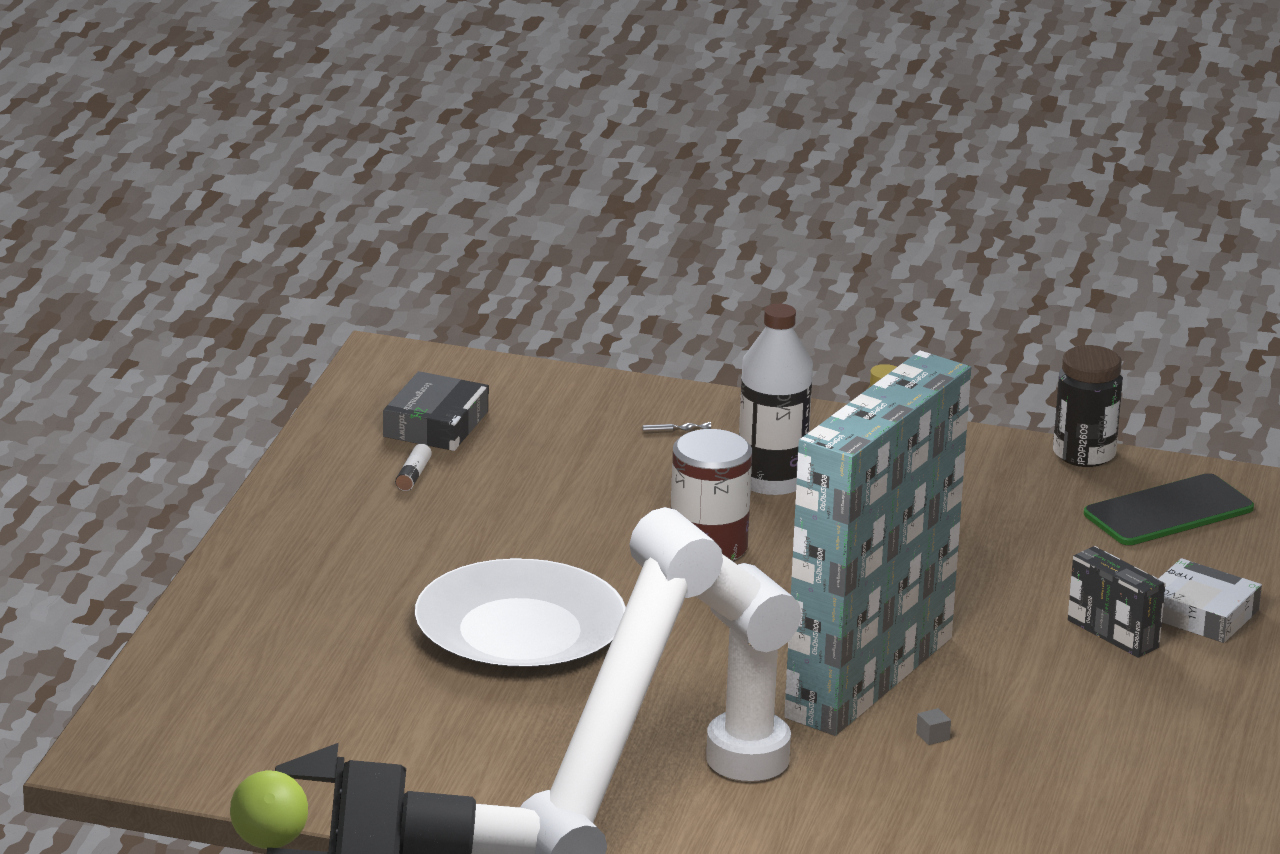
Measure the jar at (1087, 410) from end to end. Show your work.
Actual span ≈ 11.9 cm
Endpoints: (1082, 466), (1093, 345)
Span in pixels = √((1093 - 1082)² + (466 - 345)²) = 121 px
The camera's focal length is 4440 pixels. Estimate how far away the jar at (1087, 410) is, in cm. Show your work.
Distance from the camera = focal length · actual span / span in pixels = 4440 · 11.9 / 121 = 436.7 cm
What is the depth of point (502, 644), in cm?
400.7
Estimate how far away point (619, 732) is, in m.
3.625
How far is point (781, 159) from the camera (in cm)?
721.6
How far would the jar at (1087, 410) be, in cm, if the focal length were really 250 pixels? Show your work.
Distance from the camera = focal length · actual span / span in pixels = 250 · 11.9 / 121 = 24.6 cm
